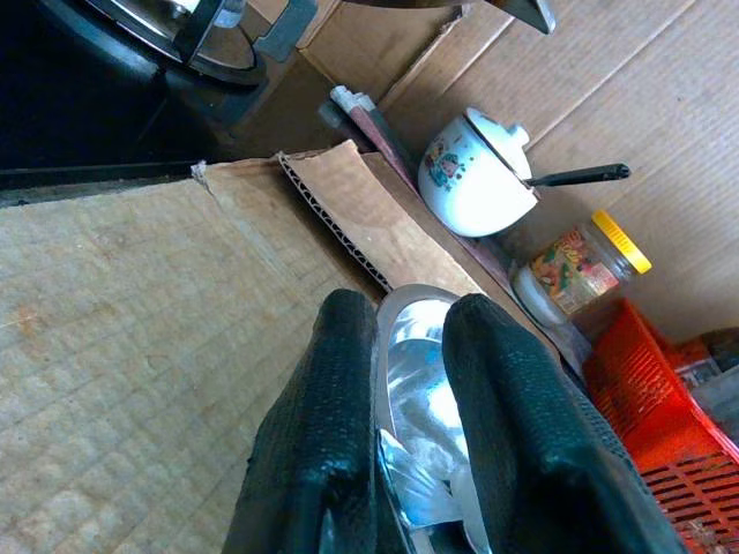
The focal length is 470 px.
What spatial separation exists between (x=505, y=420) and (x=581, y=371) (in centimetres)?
48.3

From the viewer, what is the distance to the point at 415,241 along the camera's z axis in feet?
1.132

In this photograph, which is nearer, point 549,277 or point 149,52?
point 149,52

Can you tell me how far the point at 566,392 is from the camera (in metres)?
0.065

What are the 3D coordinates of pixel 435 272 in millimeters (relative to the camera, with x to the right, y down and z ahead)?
(47, 1, 339)

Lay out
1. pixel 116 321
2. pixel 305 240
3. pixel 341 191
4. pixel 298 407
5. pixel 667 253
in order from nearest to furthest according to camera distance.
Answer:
pixel 298 407, pixel 116 321, pixel 305 240, pixel 341 191, pixel 667 253

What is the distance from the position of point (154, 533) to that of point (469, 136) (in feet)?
1.335

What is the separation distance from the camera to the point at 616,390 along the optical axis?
440mm

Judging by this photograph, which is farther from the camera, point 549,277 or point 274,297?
point 549,277

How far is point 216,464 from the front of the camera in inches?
4.89

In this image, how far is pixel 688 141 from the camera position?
486mm

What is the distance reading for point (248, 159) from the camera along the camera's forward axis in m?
0.244

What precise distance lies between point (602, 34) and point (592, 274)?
24.9 cm

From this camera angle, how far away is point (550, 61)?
505 mm

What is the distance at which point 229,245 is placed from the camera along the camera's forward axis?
19.1 cm

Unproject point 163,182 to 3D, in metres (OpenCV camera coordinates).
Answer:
(-0.085, -0.036, 0.192)

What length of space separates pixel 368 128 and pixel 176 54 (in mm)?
236

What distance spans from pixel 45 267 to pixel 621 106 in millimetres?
541

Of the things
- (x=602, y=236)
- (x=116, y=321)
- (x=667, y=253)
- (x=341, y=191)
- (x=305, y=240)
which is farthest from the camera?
(x=667, y=253)

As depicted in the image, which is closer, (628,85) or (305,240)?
(305,240)

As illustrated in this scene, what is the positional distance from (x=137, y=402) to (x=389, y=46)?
529mm

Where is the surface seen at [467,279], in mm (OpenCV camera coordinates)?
(76, 7, 368)

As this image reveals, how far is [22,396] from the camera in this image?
100 millimetres
